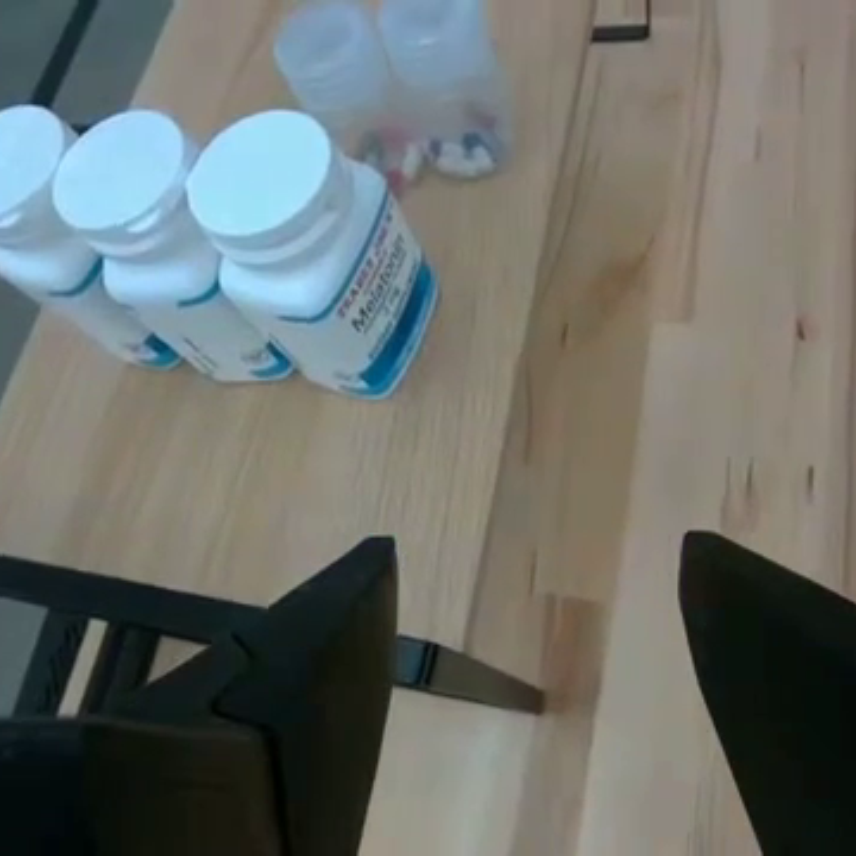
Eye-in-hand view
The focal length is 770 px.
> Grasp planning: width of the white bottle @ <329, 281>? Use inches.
It's about 2.0 in across.
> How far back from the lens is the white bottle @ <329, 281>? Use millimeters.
Roughly 200 mm from the viewpoint.
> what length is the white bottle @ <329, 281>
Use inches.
close to 3.4 in
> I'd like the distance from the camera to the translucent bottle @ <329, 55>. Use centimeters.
It's about 24.2 cm away.
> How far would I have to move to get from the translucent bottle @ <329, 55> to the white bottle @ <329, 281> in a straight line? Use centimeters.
Straight line: 9.1 cm.
